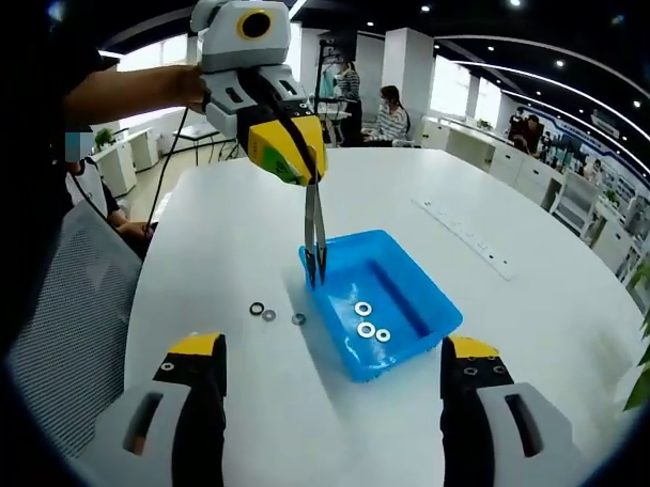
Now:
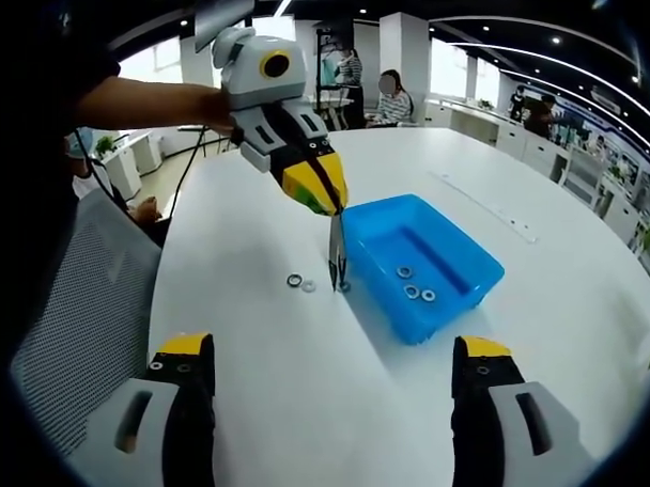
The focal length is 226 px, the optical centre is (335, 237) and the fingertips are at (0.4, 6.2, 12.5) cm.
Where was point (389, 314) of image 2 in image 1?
[340, 352]
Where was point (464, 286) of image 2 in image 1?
[423, 328]
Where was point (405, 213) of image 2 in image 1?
[373, 248]
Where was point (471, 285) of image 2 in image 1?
[430, 328]
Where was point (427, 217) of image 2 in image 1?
[393, 254]
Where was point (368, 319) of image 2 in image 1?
[321, 355]
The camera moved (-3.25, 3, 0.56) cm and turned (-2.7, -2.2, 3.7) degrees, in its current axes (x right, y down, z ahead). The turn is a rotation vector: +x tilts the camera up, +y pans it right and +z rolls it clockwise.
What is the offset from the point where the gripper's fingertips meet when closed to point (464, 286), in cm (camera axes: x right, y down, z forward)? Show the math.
Match in image 1: (423, 328)
Lens distortion: too large to triangulate
Depth by eye ≈ 23.0 cm
Right of the camera ≈ 15.1 cm
Down from the camera ≈ 5.8 cm
From the fingertips = (right, down, depth) - fingertips = (15.1, 5.8, 23.0) - (0.4, 6.2, 12.5) = (14.7, -0.4, 10.5) cm
Between the fingers? no
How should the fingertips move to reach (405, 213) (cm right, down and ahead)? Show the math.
Match in image 1: (373, 248)
Lens distortion: too large to triangulate
Depth by eye ≈ 30.6 cm
Right of the camera ≈ 9.8 cm
Down from the camera ≈ -3.5 cm
From the fingertips = (right, down, depth) - fingertips = (9.8, -3.5, 30.6) - (0.4, 6.2, 12.5) = (9.4, -9.7, 18.1) cm
Between the fingers? no
